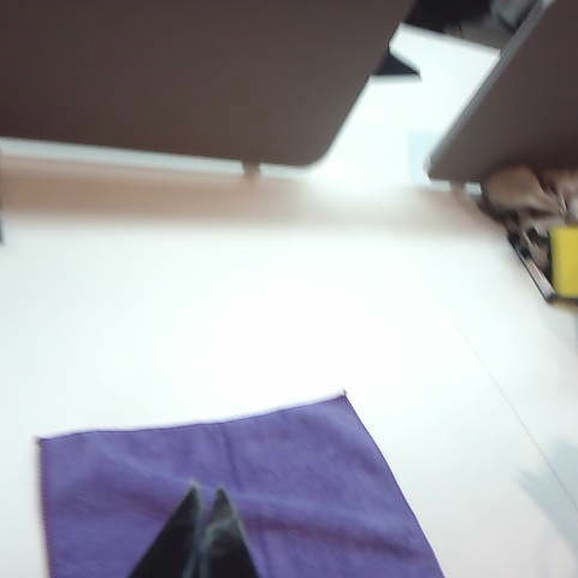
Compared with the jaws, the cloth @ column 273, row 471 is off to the right.
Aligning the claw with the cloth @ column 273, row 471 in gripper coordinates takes 1.9 centimeters right and 27.6 centimeters down.
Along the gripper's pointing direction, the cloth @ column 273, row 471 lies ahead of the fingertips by 26.3 centimeters.
